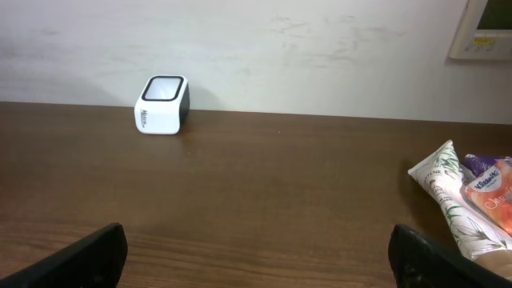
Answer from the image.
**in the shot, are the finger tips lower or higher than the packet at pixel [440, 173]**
lower

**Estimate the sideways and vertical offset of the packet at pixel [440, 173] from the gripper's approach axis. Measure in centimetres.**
24.1 cm right, 10.3 cm down

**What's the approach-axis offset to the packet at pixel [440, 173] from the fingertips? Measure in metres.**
0.218 m

